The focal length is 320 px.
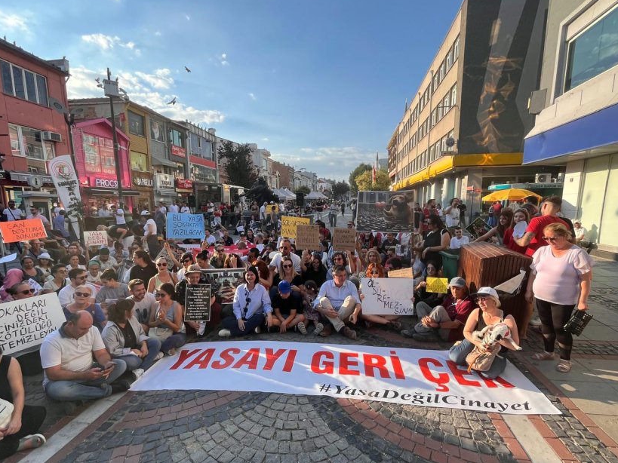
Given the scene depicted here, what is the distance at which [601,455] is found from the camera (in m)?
2.82

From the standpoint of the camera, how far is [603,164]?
11.3 m

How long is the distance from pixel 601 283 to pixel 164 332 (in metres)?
10.2

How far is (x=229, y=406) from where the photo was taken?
347 centimetres

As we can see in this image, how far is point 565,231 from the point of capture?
4.00 m

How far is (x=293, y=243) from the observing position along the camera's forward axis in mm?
9698

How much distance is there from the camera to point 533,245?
16.7ft

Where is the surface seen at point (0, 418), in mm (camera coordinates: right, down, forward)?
(-2837, 1727, 2726)

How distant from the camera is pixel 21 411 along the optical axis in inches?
113

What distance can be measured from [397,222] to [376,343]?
14.1ft

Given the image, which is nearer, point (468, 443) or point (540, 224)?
point (468, 443)

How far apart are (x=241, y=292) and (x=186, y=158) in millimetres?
35341

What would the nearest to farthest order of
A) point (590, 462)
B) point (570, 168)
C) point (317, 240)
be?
point (590, 462)
point (317, 240)
point (570, 168)

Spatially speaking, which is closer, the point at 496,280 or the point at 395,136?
the point at 496,280

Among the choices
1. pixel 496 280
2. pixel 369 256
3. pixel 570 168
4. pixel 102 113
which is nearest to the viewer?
pixel 496 280

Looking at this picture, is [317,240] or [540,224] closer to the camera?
[540,224]

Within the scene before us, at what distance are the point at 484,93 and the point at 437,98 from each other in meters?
8.14

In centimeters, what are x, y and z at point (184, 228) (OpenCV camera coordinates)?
(-384, -8, 959)

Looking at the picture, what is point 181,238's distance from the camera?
10.1 meters

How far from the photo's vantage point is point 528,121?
21555 mm

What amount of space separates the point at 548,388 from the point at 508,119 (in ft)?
74.9

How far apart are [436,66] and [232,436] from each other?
35733 mm

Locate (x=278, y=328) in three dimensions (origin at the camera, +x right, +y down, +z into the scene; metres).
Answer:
(-0.55, 1.76, 5.61)
